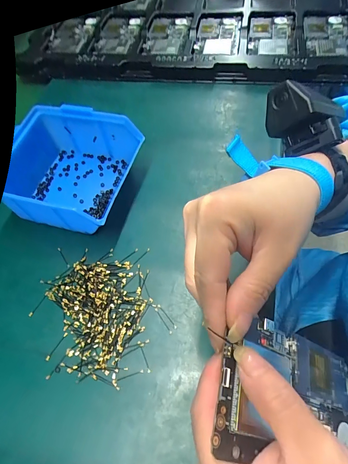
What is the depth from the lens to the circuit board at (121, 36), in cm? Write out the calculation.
Edges: (94, 51), (143, 19)
Real size parallel to the image plane ≈ 10.0 cm
Size in pixels = sqrt((143 - 94)^2 + (51 - 19)^2) = 59 px
Focal length ≈ 280 px
Depth = focal length * real size / size in pixels = 280 * 10.0 / 59 = 47.5 cm
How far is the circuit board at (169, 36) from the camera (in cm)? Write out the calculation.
Edges: (146, 35), (188, 35)
Real size parallel to the image plane ≈ 7.0 cm
Size in pixels = 188 - 146 = 42 px
Depth = focal length * real size / size in pixels = 280 * 7.0 / 42 = 46.7 cm
